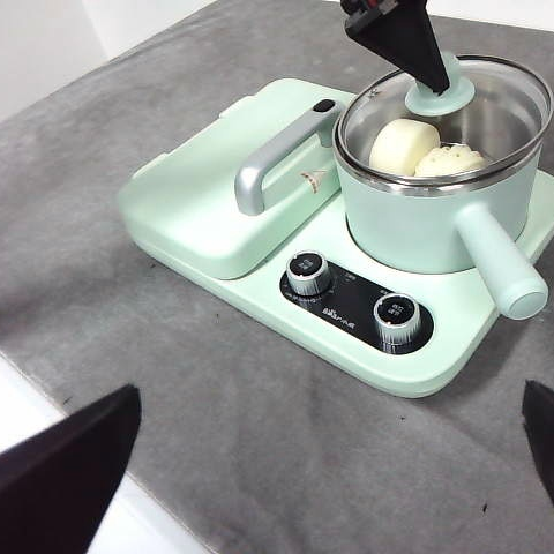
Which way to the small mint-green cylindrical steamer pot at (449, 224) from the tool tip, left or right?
right
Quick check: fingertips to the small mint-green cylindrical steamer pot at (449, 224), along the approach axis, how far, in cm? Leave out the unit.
24.9
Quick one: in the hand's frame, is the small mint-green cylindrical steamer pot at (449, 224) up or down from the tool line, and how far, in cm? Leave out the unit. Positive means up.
-2.7
